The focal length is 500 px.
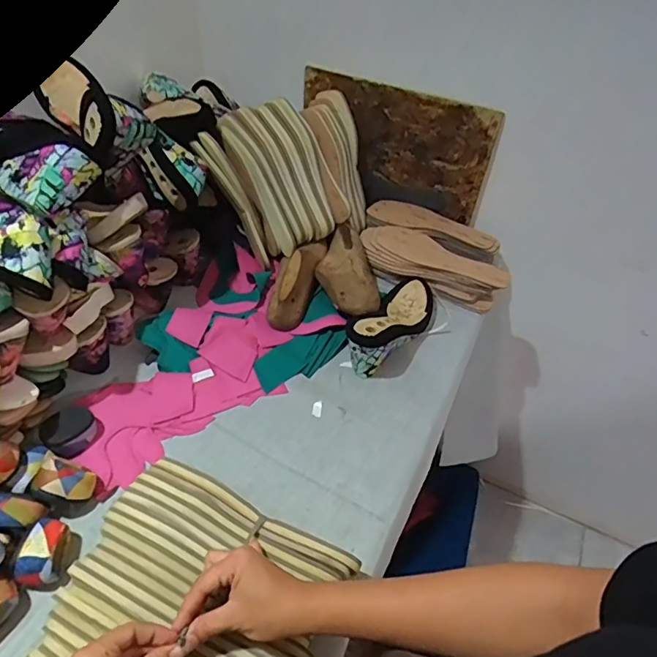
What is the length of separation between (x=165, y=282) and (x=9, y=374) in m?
0.240

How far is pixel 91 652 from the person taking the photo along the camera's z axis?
35.6 centimetres

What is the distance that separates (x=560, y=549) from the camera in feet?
4.388

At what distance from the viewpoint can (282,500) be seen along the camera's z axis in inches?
23.86

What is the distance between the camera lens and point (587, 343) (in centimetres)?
102.9

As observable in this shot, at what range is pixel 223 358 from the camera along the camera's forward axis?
2.373ft

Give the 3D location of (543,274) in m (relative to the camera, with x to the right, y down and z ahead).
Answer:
(0.394, -0.099, 0.924)

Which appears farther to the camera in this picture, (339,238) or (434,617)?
(339,238)

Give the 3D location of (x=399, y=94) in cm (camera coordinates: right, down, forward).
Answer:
(11.7, -38.4, 82.5)

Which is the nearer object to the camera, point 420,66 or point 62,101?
point 62,101

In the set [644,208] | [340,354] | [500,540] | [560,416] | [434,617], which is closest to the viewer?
[434,617]

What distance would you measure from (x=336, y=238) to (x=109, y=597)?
632mm

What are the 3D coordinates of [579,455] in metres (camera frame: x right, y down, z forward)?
(0.597, 0.302, 1.199)

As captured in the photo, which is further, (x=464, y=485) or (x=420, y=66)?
(x=464, y=485)

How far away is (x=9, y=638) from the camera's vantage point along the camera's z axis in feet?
1.645

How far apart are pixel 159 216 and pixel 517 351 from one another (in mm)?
787

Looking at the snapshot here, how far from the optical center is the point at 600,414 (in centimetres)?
112.6

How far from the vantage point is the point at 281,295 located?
0.756 meters

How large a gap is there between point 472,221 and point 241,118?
1.484 ft

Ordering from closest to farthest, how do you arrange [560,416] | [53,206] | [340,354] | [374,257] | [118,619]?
[118,619] → [53,206] → [340,354] → [374,257] → [560,416]

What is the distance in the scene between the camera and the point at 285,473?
631mm

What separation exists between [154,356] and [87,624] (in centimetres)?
38.0

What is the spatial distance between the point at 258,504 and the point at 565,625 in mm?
364
